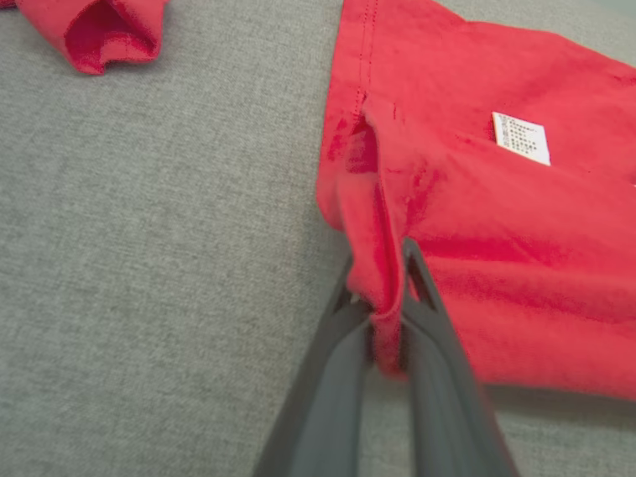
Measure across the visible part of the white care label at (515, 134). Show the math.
Actual size ≈ 2.7 cm
Edge pixels: (494, 126), (547, 146)
Apparent size = √((547 - 494)² + (146 - 126)²) = 57 px
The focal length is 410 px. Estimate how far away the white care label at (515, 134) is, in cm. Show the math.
Depth = focal length × actual size / apparent size = 410 × 2.7 / 57 = 19.4 cm
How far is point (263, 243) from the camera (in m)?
0.133
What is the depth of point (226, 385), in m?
0.112
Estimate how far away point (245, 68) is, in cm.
17.2
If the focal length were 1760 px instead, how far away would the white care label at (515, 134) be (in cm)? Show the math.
Depth = focal length × actual size / apparent size = 1760 × 2.7 / 57 = 83.4 cm
